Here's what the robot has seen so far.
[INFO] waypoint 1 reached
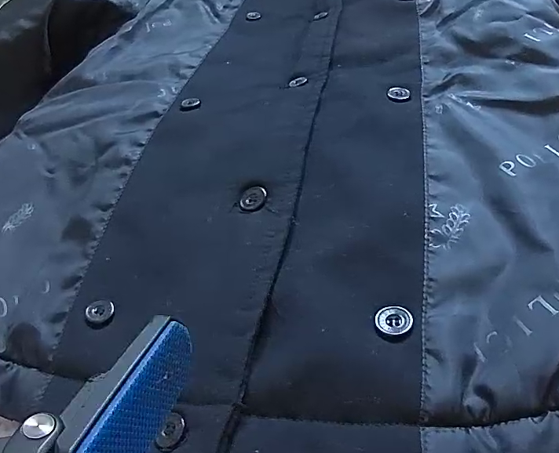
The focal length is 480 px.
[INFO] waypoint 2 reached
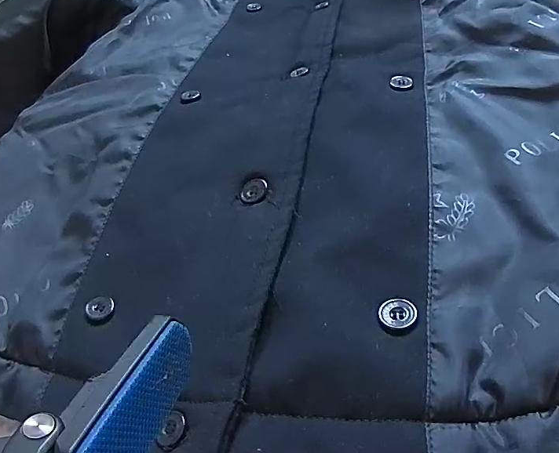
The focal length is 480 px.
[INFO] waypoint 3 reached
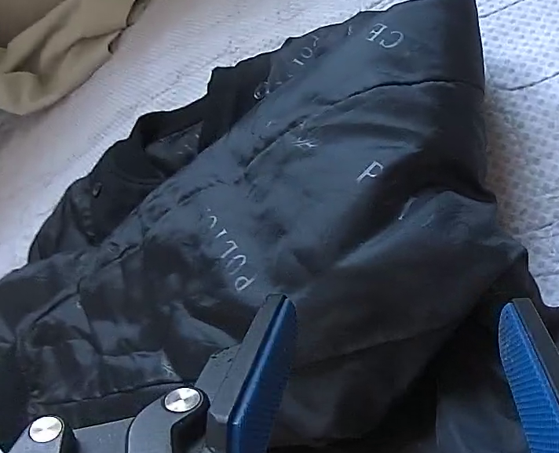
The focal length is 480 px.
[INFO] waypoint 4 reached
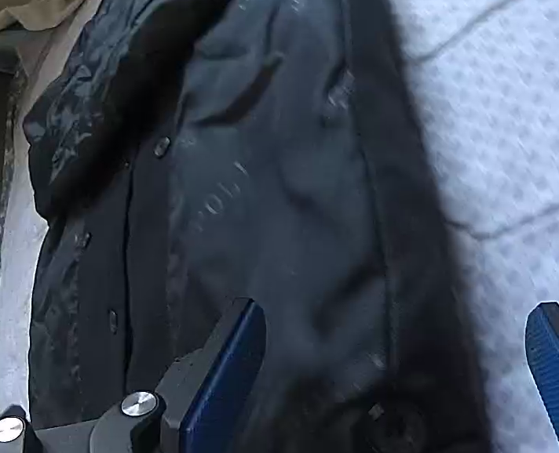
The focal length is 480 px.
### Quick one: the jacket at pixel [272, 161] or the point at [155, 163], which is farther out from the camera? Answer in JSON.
{"estimate": "point at [155, 163]"}

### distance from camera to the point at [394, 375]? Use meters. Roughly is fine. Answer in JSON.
{"estimate_m": 0.11}

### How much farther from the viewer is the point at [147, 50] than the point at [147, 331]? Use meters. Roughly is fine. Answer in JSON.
{"estimate_m": 0.07}

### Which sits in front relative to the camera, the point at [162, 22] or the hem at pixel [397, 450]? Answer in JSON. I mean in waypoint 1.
{"estimate": "hem at pixel [397, 450]"}

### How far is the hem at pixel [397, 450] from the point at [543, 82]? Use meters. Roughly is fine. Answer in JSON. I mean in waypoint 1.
{"estimate_m": 0.20}

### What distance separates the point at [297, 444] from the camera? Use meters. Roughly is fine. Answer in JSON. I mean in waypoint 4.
{"estimate_m": 0.13}

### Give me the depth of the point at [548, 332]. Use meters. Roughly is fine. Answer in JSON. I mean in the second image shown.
{"estimate_m": 0.14}

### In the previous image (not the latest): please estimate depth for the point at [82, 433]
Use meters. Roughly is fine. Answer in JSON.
{"estimate_m": 0.08}

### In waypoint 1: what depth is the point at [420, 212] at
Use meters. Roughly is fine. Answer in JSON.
{"estimate_m": 0.21}

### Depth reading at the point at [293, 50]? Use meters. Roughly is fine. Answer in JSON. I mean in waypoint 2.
{"estimate_m": 0.34}

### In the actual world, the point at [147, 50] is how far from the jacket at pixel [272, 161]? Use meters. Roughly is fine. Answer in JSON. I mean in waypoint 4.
{"estimate_m": 0.19}

